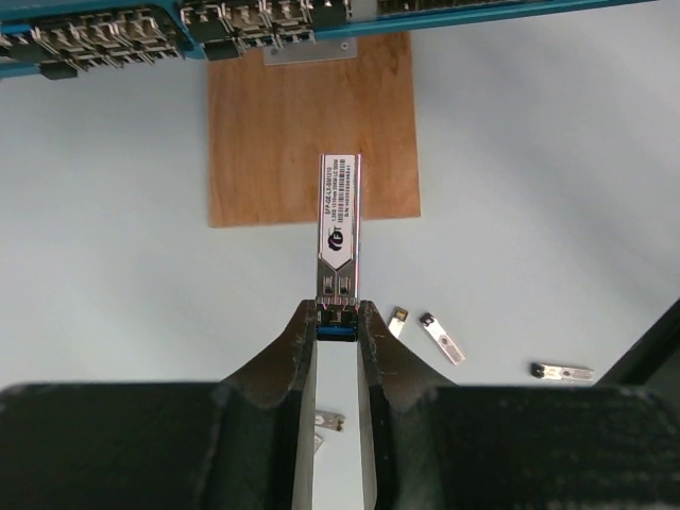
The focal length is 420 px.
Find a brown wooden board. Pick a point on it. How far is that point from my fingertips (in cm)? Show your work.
Where the fingertips would meet: at (338, 307), depth ≈ 14.9 cm
Brown wooden board: at (277, 116), depth ≈ 44.0 cm
Forward = object depth - fingertip depth = 44.0 - 14.9 = 29.1 cm
Right of the fingertips ≈ -6.8 cm
Down from the fingertips ≈ -16.9 cm
Distance = sqrt(forward^2 + right^2 + down^2) = sqrt(29.1^2 + (-6.8)^2 + (-16.9)^2) = 34.3 cm
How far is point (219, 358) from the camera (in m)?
0.440
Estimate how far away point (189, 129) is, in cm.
45.2
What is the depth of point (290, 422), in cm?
5.5
